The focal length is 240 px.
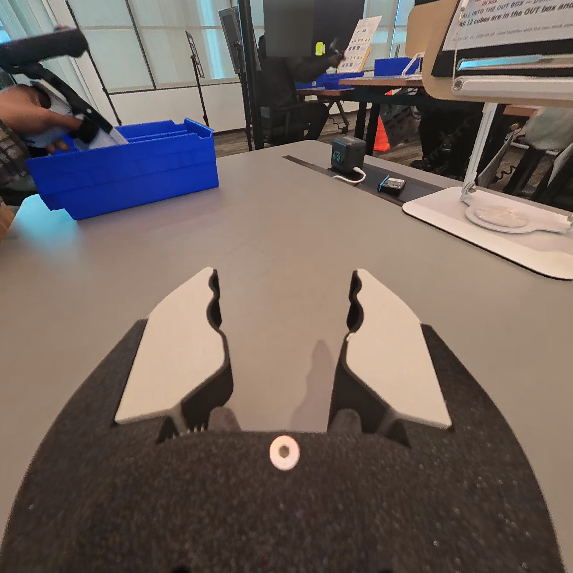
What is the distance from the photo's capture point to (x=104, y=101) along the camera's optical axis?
3524mm

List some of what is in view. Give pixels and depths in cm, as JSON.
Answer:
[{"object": "black battery", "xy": [392, 185], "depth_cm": 44.5}, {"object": "blue box", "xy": [130, 173], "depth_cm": 41.1}, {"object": "grey table", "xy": [279, 216], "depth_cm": 39.7}]

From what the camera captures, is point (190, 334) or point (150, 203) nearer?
point (190, 334)

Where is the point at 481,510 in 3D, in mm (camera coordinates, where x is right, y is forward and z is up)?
(36, 45, -42)

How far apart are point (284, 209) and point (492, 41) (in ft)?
0.999

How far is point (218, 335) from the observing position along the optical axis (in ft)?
0.266

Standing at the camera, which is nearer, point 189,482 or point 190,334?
point 189,482

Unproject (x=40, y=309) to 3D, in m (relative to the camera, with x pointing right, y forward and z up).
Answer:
(-0.267, 0.261, -0.025)

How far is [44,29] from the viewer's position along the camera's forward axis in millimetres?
2866

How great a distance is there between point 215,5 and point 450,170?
4516 mm

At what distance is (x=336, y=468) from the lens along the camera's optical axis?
0.154 ft

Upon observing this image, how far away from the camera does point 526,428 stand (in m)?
0.157

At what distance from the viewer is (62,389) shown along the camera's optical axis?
19.3 cm

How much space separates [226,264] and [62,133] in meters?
0.368

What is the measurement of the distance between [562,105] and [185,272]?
0.424 metres

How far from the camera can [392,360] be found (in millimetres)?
74

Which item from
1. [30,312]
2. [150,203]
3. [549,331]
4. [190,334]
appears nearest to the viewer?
[190,334]

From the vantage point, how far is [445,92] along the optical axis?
313mm
